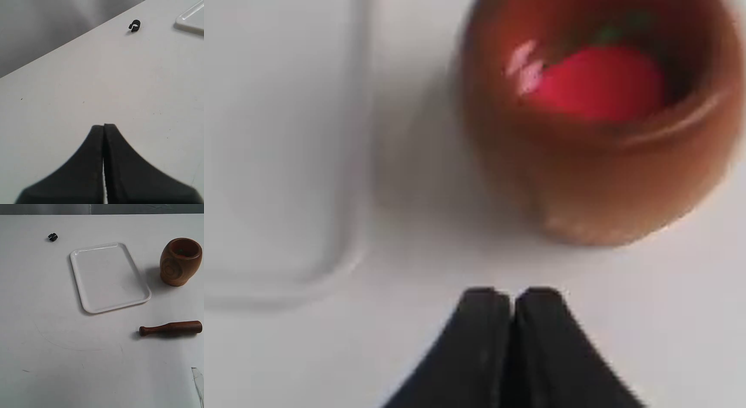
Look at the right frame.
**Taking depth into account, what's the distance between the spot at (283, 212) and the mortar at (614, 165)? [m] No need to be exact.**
0.17 m

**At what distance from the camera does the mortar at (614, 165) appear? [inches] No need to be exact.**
10 in

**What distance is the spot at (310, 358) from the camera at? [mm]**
348 mm

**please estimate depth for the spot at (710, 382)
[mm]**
340 mm

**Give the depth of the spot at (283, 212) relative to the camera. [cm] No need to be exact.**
37 cm

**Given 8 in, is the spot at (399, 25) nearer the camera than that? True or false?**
false

